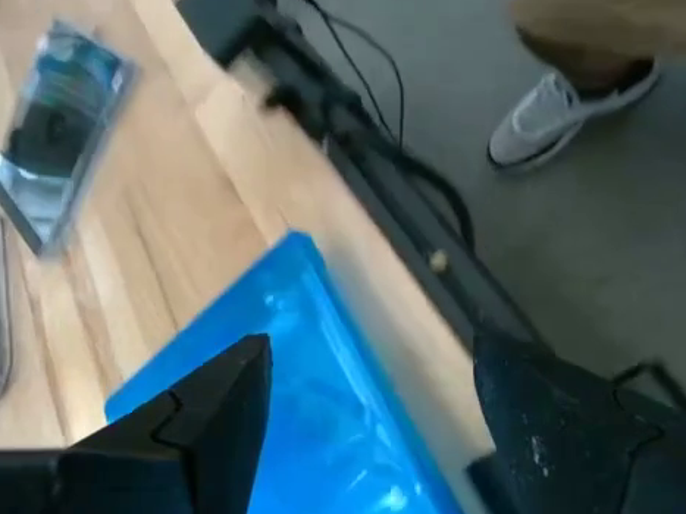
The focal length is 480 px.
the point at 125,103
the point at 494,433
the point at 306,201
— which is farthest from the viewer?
the point at 125,103

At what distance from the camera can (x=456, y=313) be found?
0.529 ft

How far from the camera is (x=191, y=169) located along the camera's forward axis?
24.1 cm

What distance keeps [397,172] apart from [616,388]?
0.389 feet

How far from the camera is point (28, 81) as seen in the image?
1.116ft

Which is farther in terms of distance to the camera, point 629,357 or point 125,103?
point 629,357

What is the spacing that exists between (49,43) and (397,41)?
0.838 metres

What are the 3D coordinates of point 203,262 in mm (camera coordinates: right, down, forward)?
(-67, 2, 227)

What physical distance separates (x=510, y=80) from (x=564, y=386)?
93.9 centimetres

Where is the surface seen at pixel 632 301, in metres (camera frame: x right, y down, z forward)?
(0.444, 0.069, 0.743)

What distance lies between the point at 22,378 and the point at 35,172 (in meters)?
0.138

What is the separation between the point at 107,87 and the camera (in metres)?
0.290

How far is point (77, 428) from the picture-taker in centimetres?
26.3

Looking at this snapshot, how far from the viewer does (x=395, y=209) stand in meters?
0.178

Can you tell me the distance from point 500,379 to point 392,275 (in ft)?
0.279

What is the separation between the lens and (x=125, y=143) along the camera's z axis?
0.276 metres

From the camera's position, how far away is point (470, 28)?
3.118 ft

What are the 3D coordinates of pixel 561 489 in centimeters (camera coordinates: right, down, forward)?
(3.4, 3.6, 7.4)

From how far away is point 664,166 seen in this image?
2.465ft

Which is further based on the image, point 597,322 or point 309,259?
point 597,322

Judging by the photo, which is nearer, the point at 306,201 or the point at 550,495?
the point at 550,495

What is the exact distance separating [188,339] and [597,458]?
164mm

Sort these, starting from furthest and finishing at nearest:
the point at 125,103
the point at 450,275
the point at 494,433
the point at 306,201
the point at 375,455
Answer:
the point at 125,103 → the point at 306,201 → the point at 450,275 → the point at 375,455 → the point at 494,433
